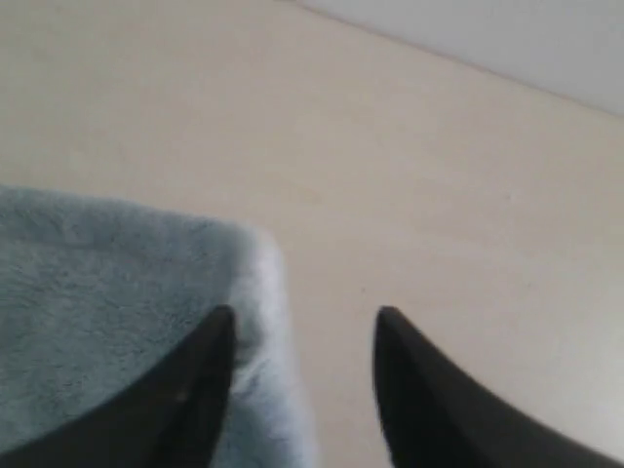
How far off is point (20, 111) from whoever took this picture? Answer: 23 cm
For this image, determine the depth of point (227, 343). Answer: 10 cm
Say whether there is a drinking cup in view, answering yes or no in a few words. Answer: No, there isn't one
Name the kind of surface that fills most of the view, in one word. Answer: Tabletop
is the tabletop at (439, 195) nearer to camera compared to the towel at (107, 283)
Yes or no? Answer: no
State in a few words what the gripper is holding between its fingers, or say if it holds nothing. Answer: Nothing; the fingers are open
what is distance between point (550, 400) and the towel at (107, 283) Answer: 26 cm
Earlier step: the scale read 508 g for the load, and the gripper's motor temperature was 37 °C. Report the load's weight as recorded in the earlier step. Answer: 508 g
